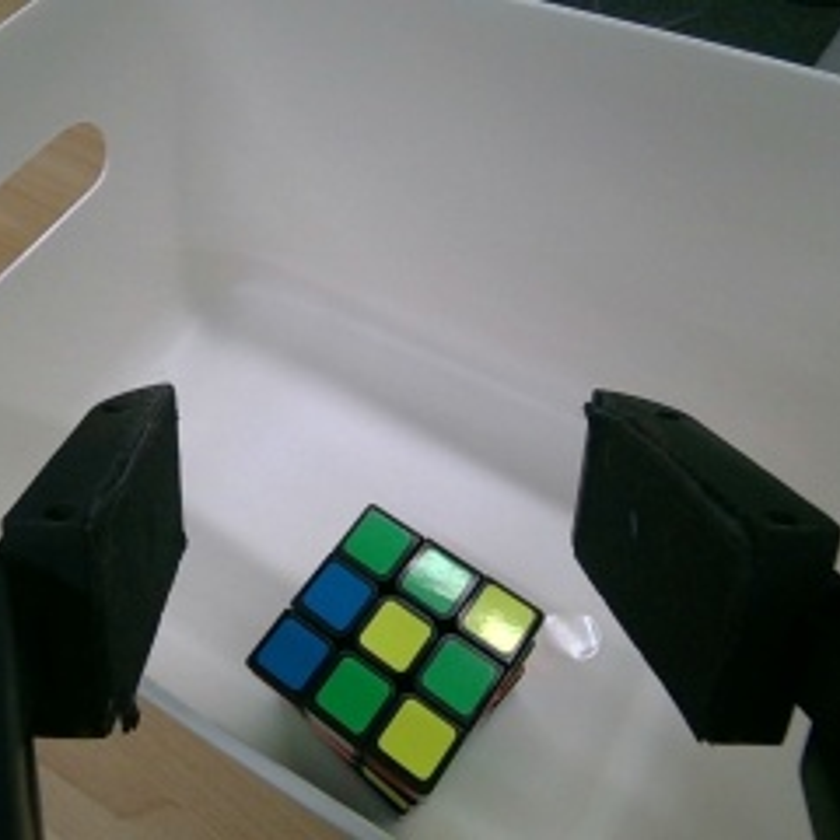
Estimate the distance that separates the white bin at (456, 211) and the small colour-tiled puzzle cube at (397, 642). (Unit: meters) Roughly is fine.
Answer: about 0.14 m
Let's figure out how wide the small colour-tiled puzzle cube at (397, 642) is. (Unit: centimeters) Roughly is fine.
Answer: about 5 cm
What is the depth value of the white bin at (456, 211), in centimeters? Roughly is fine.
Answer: about 25 cm
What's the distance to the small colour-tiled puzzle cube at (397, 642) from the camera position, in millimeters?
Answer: about 196 mm
